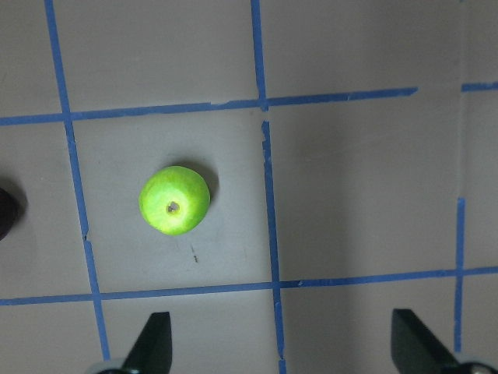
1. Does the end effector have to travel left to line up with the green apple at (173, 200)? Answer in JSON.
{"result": true}
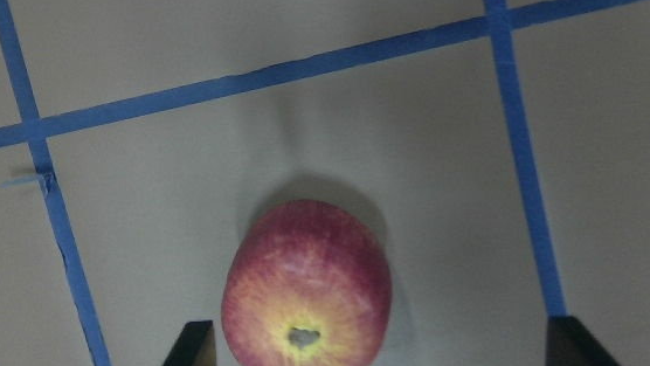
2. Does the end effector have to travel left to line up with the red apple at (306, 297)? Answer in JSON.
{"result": true}
